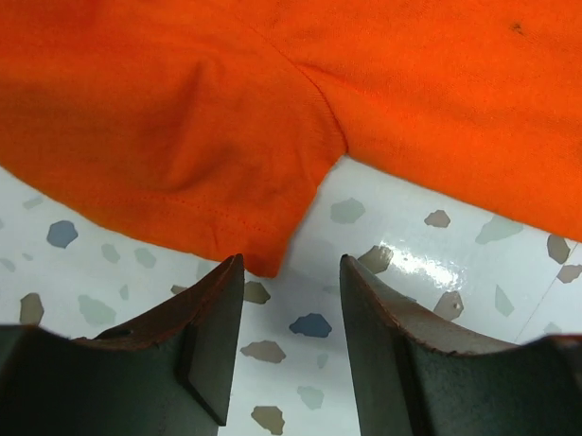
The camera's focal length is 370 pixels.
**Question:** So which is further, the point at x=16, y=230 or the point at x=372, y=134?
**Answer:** point at x=16, y=230

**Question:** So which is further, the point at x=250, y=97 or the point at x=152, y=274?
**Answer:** point at x=152, y=274

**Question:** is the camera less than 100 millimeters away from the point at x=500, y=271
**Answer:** nope

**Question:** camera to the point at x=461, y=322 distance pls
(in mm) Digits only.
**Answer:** 162

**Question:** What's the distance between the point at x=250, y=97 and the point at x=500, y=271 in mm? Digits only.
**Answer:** 125

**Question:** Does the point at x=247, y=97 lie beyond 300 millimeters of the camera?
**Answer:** nope

